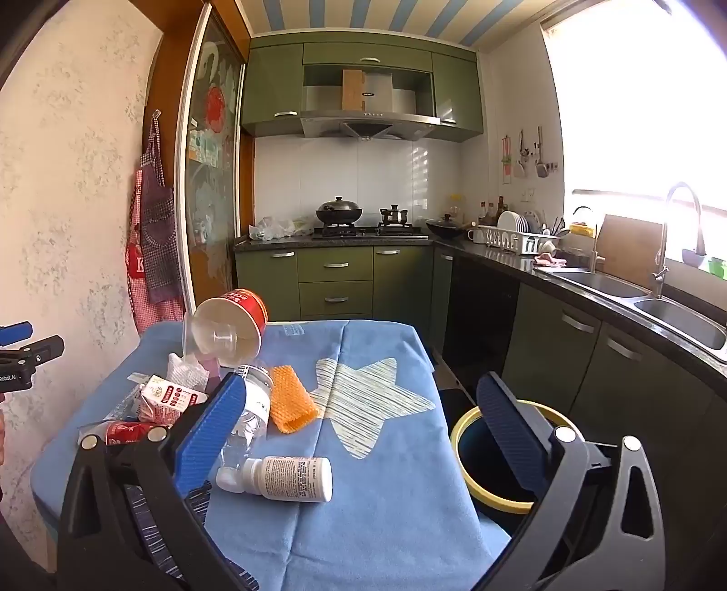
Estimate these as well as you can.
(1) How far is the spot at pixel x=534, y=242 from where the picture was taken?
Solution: 46.5 in
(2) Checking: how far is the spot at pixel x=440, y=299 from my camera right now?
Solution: 65.9 in
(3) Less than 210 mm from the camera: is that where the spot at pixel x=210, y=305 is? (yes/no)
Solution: no
